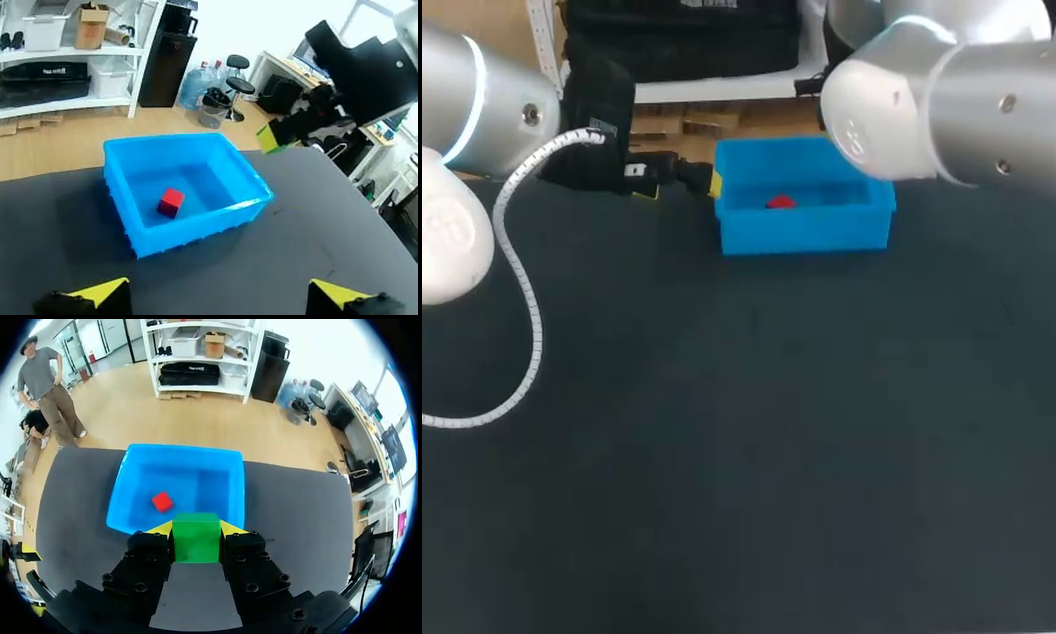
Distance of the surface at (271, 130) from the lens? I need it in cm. 24.1 centimeters
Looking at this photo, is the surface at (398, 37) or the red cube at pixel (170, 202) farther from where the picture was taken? the red cube at pixel (170, 202)
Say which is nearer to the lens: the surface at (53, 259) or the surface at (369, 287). the surface at (53, 259)
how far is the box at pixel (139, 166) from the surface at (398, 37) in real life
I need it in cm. 39.1 centimeters
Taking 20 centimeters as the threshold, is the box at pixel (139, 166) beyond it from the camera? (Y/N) Y
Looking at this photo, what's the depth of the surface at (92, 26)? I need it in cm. 118.1 centimeters
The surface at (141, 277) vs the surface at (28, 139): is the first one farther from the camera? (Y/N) N
